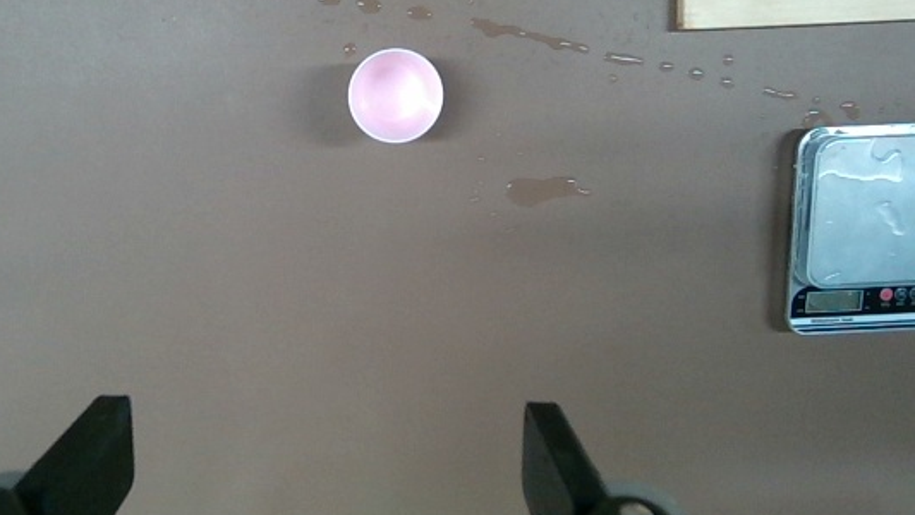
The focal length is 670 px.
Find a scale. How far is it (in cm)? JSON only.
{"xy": [852, 239], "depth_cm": 61.1}
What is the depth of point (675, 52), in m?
0.62
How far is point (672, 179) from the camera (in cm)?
64.0
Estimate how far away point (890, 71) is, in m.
0.62
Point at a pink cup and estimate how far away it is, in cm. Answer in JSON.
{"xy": [393, 95], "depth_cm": 60.8}
